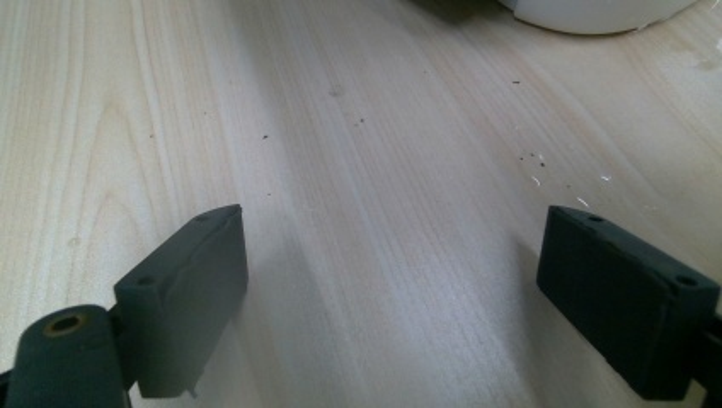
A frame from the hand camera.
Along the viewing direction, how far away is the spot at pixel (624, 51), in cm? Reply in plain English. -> The spot at pixel (624, 51) is at a depth of 14.5 cm.
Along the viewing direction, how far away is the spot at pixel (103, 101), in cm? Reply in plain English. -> The spot at pixel (103, 101) is at a depth of 13.5 cm.
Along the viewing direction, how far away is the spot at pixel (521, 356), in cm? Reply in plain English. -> The spot at pixel (521, 356) is at a depth of 9.2 cm.
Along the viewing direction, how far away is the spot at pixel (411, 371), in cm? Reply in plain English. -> The spot at pixel (411, 371) is at a depth of 9.0 cm.
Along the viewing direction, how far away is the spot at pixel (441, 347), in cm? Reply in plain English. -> The spot at pixel (441, 347) is at a depth of 9.3 cm.
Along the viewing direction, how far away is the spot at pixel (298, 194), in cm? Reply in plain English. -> The spot at pixel (298, 194) is at a depth of 11.5 cm.
